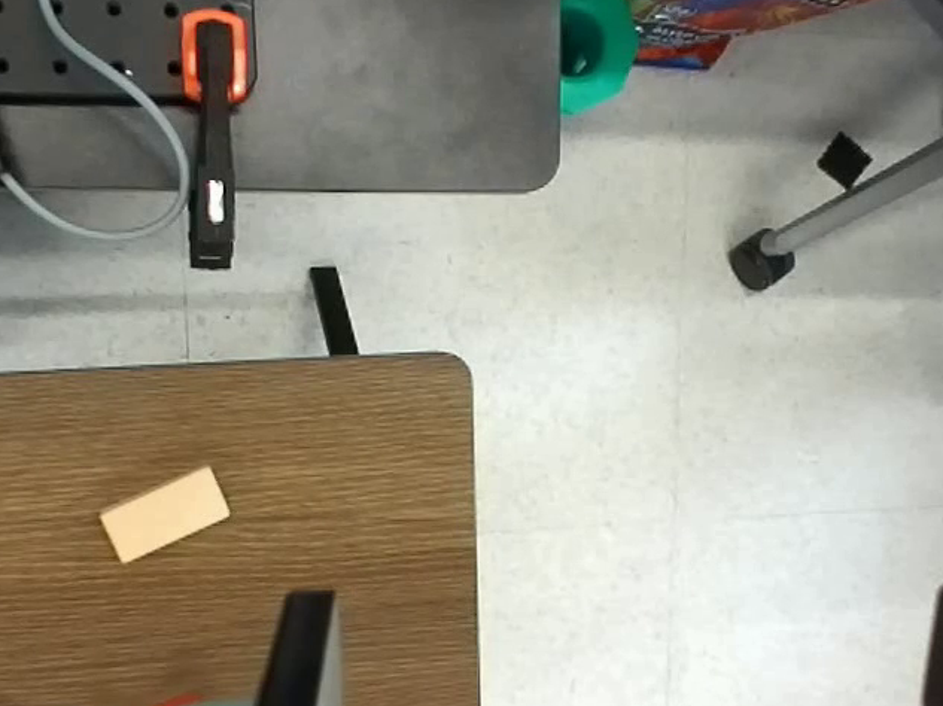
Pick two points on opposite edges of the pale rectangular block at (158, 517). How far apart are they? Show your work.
Real span ≈ 6.0 cm
Opposite edges: (110, 538), (221, 490)
Apparent span = √((221 − 110)² + (538 − 490)²) = 121 px
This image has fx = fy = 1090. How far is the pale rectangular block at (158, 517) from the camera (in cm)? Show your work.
Distance from the camera = focal length × real span / apparent span = 1090 × 6.0 / 121 = 54.0 cm
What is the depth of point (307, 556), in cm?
59.3
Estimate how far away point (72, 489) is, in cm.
55.7
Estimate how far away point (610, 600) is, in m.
1.49
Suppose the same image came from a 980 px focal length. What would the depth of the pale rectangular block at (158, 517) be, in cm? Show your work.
Distance from the camera = focal length × real span / apparent span = 980 × 6.0 / 121 = 48.6 cm
